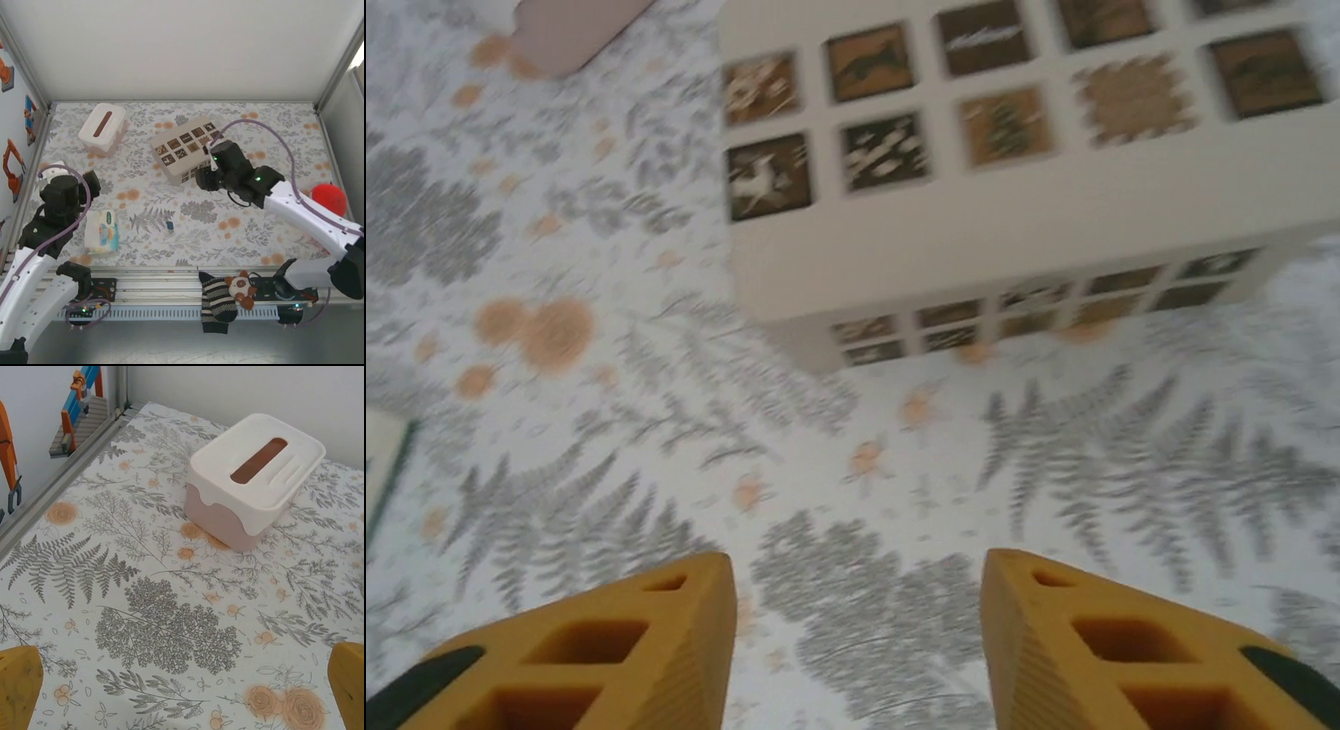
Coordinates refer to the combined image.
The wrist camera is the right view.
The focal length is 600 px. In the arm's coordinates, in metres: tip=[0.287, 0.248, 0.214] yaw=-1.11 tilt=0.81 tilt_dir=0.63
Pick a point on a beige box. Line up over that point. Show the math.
Beige box: pixel (1004, 185)
Spot straight below the gripper: (930, 577)
Error right in the picture: about 0.040 m
Error up in the picture: about 0.148 m
Picture right, in the arm's axes = (cos(yaw), sin(yaw)) = (cos(-1.11), sin(-1.11)) = (0.445, -0.896)
Picture up, in the arm's axes = (-sin(yaw), cos(yaw)) = (0.896, 0.445)
Move = error right * picture right + error up * picture up = 0.040 * (0.445, -0.896) + 0.148 * (0.896, 0.445) = (0.150, 0.030) m
Target = tip + move = (0.287, 0.248) + (0.150, 0.030) = (0.437, 0.278) m
Distance to move = sqrt(0.150^2 + 0.030^2) = 0.153 m
Lined up before moving (within 0.02 m)? 0.153 >= 0.02, so no
